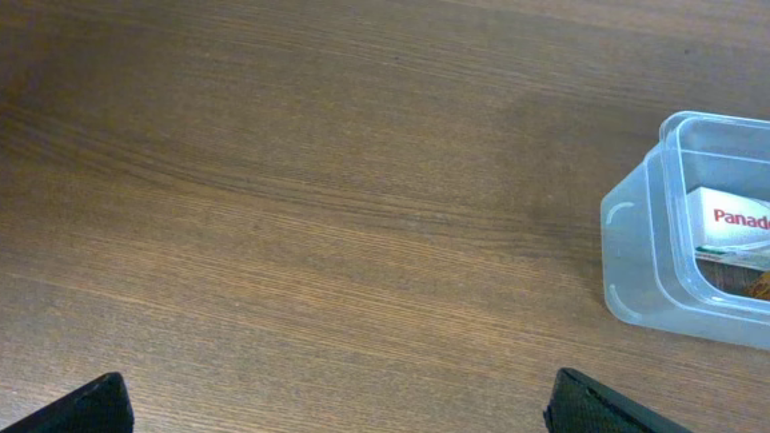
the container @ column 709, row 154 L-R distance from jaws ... right by 26.3 cm
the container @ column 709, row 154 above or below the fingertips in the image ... above
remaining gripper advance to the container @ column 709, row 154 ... 23.5 cm
